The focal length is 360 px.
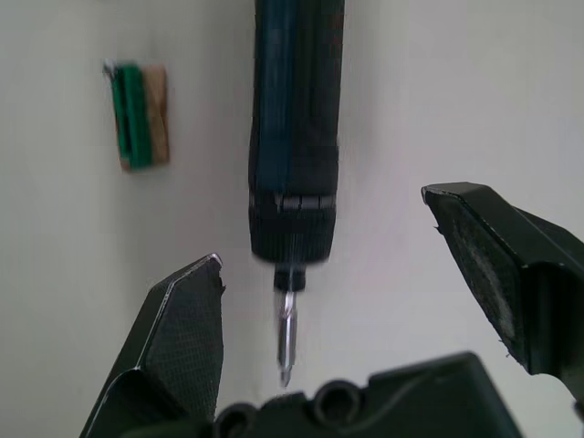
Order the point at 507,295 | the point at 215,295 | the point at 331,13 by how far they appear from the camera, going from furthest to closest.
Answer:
the point at 331,13 → the point at 215,295 → the point at 507,295

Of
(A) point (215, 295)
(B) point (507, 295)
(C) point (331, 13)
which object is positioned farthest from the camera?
(C) point (331, 13)

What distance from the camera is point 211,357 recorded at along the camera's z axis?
81 mm

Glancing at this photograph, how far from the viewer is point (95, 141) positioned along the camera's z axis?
0.18 meters

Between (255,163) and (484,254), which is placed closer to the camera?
(484,254)

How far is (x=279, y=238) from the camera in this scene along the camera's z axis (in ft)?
0.49

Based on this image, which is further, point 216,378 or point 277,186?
point 277,186

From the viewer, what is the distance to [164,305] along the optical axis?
0.243 feet

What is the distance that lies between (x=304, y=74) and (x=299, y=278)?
0.08 meters

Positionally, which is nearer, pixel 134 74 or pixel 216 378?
pixel 216 378

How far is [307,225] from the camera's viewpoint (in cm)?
14.8

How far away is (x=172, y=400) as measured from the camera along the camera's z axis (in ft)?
0.21

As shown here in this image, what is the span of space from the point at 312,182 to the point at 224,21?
0.09m

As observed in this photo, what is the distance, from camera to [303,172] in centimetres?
14.2

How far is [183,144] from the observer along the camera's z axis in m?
0.18

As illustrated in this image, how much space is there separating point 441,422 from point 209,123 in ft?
0.53

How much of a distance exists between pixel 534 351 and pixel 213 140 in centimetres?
15.3

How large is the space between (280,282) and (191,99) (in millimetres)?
98

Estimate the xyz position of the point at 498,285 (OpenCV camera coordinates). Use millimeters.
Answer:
(40, 14, 70)

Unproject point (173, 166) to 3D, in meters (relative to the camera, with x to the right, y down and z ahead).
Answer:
(-0.061, -0.025, 0.181)

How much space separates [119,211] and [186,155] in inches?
1.86

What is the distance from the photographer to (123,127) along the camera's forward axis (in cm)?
17.1

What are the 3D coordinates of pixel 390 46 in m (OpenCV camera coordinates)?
(0.044, -0.077, 0.162)
